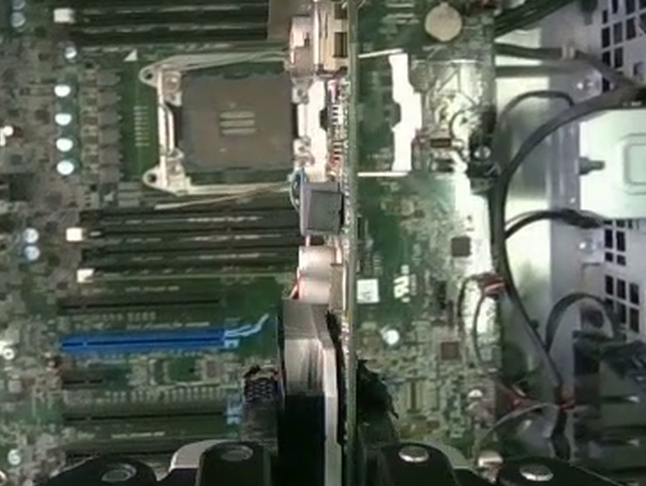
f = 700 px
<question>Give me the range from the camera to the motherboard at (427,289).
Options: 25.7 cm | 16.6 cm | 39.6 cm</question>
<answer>39.6 cm</answer>
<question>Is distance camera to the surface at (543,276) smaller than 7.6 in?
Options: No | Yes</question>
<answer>No</answer>
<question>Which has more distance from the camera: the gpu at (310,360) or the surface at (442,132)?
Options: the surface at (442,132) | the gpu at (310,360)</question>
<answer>the surface at (442,132)</answer>
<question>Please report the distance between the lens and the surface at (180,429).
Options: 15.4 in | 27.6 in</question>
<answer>15.4 in</answer>
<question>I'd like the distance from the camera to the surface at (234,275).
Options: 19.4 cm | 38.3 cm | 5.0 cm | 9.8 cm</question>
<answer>38.3 cm</answer>
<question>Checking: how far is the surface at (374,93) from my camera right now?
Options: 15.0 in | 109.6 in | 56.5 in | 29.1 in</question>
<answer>15.0 in</answer>
